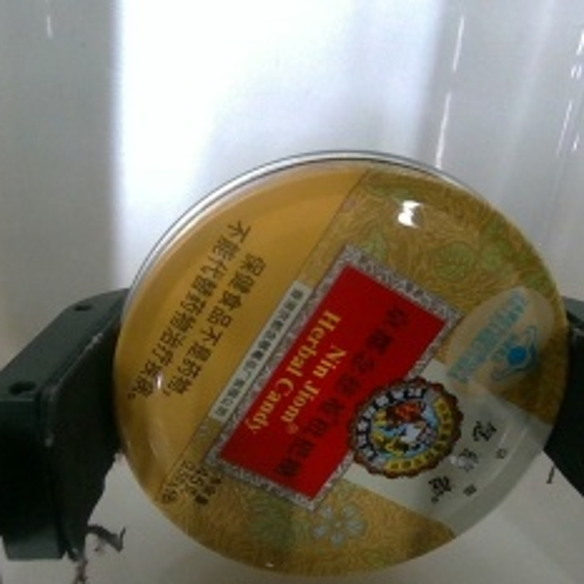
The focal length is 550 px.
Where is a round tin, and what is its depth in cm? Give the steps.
Pixel: (339, 367)
Opposite edges: (116, 363), (565, 363)
Size in the image = 565 - 116 = 449 px
Actual size: about 6.7 cm
Distance = focal length * actual size / size in the image = 550 * 6.7 / 449 = 8.2 cm
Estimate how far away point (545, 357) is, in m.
0.080
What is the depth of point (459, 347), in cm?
7.8
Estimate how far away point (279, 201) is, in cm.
7.1
